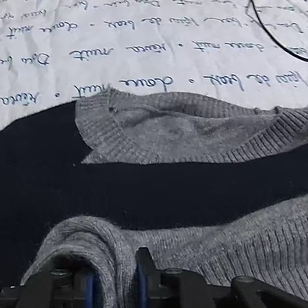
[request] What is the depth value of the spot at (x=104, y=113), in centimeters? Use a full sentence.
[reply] In camera coordinates, the spot at (x=104, y=113) has a depth of 25.7 cm.
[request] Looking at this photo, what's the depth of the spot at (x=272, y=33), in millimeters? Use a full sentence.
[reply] From where the picture was taken, the spot at (x=272, y=33) is about 412 mm away.
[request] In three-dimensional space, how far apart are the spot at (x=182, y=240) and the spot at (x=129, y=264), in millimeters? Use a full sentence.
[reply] The actual distance between the spot at (x=182, y=240) and the spot at (x=129, y=264) is close to 50 mm.
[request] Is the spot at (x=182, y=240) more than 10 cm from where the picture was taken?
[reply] yes
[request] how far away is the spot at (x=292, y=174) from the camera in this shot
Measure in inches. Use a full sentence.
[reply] The spot at (x=292, y=174) has a depth from the camera of 9.1 in.
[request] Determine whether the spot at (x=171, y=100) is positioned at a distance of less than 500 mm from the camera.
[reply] yes
